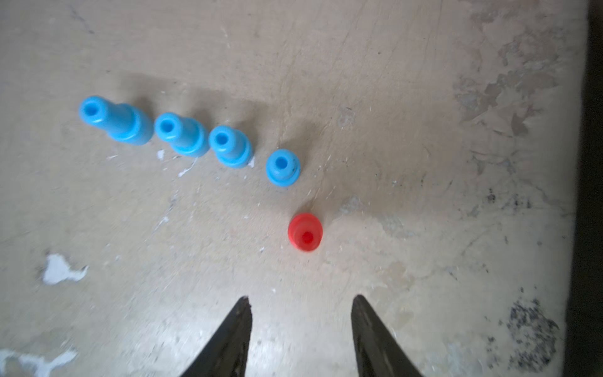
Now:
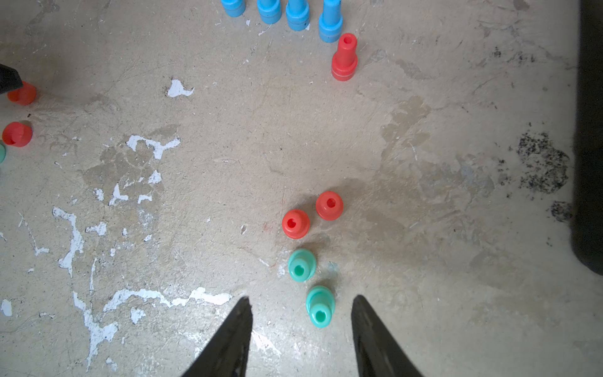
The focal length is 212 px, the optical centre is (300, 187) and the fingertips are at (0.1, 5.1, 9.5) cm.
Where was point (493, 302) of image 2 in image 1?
out of view
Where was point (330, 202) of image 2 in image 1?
out of view
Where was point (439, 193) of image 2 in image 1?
out of view
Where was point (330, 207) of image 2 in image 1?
out of view
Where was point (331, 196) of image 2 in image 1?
out of view
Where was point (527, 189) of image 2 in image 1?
[516, 370]
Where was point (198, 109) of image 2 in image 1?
[99, 301]
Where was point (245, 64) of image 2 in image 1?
[163, 224]
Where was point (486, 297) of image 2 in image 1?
out of view
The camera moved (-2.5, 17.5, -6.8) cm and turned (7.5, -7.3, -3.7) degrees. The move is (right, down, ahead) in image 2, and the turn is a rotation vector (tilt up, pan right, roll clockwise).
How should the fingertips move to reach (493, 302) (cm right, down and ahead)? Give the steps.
Same point in image 1: out of view, so can't triangulate
Estimated depth ~ 18.9 cm
Right of the camera ~ 17.3 cm
Down from the camera ~ 9.5 cm
Offset = (right, down, depth) - fingertips = (17.3, 9.5, 18.9) - (0.1, 5.1, 9.5) = (17.2, 4.4, 9.4) cm
Would the fingertips close on that exact spot? no
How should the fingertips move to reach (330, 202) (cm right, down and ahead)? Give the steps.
Same point in image 1: out of view, so can't triangulate
Estimated depth ~ 18.1 cm
Right of the camera = (x - centre x) * depth / focal length = (330 - 300) * 18.1 / 212 = 2.6 cm
Down from the camera = (y - centre y) * depth / focal length = (202 - 187) * 18.1 / 212 = 1.3 cm
Offset = (right, down, depth) - fingertips = (2.6, 1.3, 18.1) - (0.1, 5.1, 9.5) = (2.5, -3.8, 8.6) cm
Would the fingertips close on that exact spot? no
